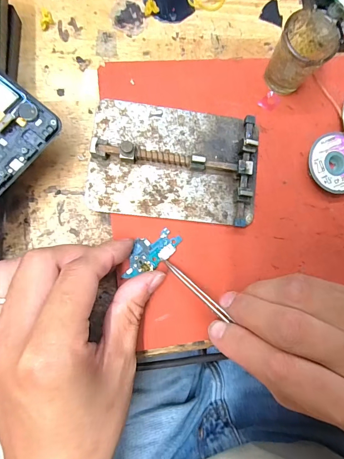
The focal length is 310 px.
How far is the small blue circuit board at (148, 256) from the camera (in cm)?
21.6
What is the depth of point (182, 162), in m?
0.21
